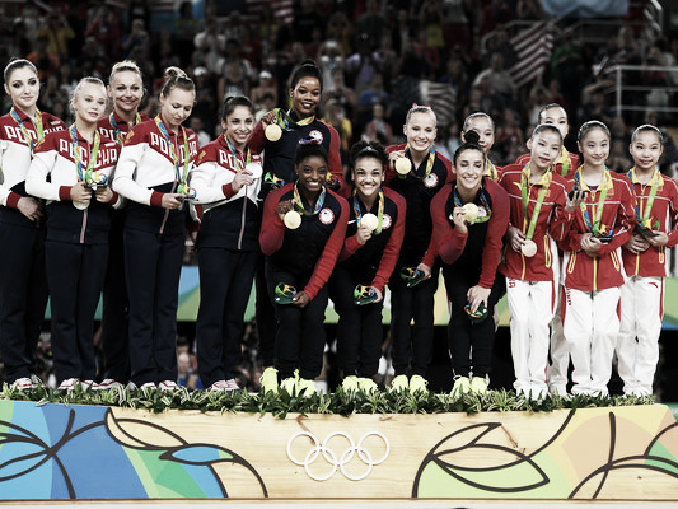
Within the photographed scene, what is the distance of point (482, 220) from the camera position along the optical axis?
13.2m

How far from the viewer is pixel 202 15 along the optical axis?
32084 millimetres

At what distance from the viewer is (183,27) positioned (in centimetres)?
3061

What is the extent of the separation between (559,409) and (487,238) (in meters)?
1.43

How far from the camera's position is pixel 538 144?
45.0 ft

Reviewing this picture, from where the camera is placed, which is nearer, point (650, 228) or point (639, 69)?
point (650, 228)

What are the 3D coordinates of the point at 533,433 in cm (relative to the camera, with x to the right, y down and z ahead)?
(115, 106, 1210)

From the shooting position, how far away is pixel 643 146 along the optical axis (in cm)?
1460

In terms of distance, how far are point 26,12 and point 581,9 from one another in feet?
26.8

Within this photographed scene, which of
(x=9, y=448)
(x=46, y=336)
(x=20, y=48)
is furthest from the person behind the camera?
(x=20, y=48)

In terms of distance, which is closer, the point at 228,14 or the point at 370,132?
the point at 370,132

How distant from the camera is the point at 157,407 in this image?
1175 cm

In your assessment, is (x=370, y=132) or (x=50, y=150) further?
(x=370, y=132)

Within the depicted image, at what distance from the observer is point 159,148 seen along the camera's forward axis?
13.0m

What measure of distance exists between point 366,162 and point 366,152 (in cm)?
10

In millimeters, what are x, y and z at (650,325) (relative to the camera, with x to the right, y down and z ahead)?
(2269, 514, 14862)

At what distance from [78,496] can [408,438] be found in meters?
1.98

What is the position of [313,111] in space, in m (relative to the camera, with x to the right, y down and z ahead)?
(-0.17, -0.96, 13.75)

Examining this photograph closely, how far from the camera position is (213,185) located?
43.5 ft

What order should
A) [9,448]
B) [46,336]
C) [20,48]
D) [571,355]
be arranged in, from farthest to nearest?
[20,48]
[46,336]
[571,355]
[9,448]

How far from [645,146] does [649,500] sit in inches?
138

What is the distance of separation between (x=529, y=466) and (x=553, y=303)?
90.0 inches

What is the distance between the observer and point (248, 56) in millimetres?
29619
